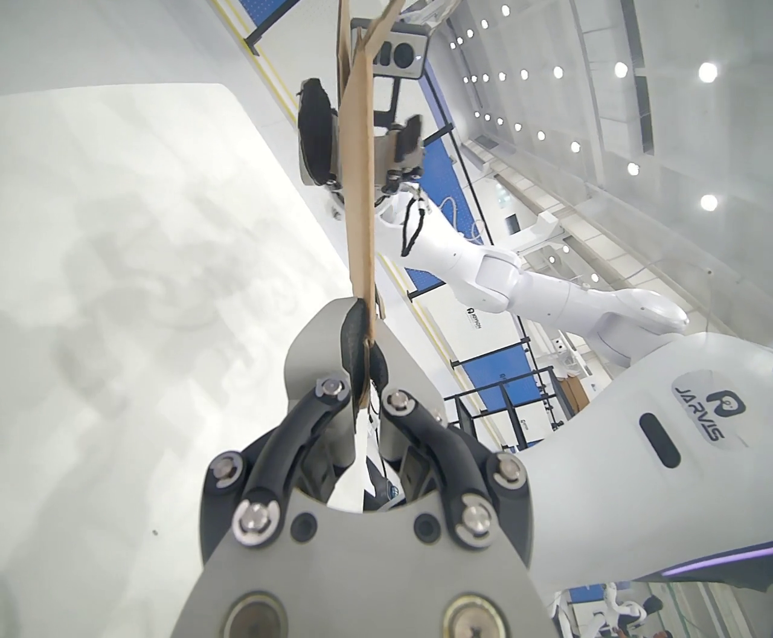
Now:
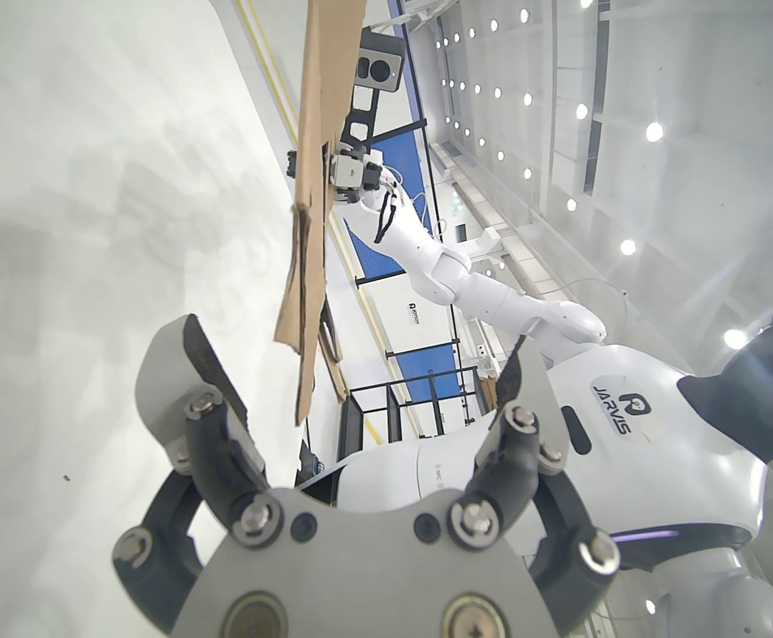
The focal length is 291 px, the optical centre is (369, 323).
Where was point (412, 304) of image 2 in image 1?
[470, 309]
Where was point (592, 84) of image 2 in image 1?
[626, 40]
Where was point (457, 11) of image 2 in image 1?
[465, 8]
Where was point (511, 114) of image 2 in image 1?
[543, 92]
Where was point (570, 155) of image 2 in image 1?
[620, 117]
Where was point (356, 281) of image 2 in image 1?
[409, 295]
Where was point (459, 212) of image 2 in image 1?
[507, 203]
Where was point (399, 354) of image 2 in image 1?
[466, 362]
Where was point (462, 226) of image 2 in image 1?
[513, 216]
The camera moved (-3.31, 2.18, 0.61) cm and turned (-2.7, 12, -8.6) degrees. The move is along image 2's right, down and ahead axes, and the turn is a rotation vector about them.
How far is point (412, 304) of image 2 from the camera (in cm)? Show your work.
Match in image 1: (470, 309)
Lens distortion: small
Corrected for the turn = (470, 309) rotated by (2.7, -12, 8.6) degrees = (408, 306)
Disparity in x = 408 - 412 = -4 px, too small to triangulate
Estimated depth ≈ 382.9 cm
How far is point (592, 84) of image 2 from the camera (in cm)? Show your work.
Match in image 1: (626, 40)
Lens distortion: too large to triangulate
Estimated depth ≈ 309.5 cm
